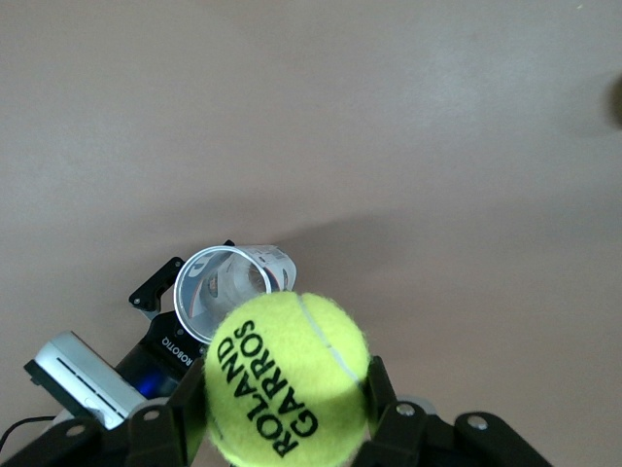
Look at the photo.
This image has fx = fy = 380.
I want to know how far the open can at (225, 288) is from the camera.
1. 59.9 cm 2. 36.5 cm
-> 2.
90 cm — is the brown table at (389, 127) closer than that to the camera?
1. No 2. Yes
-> 2.
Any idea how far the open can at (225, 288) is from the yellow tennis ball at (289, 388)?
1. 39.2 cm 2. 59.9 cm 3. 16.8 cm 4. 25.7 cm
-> 4.
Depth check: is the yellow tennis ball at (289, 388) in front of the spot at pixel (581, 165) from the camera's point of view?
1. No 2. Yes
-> 2.
